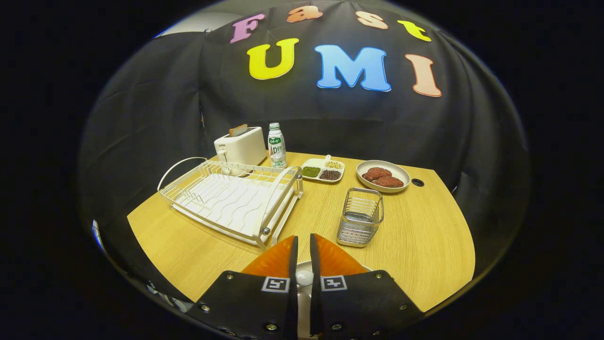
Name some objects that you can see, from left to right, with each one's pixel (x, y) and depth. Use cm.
- white dish rack: [248, 204], 39.9 cm
- white toaster: [249, 148], 55.0 cm
- white green bottle: [276, 146], 54.2 cm
- white divided plate: [319, 163], 62.1 cm
- metal wire basket: [363, 213], 33.7 cm
- brown meat patty: [373, 174], 51.1 cm
- brown meat patty: [388, 181], 46.3 cm
- white bowl: [398, 172], 52.1 cm

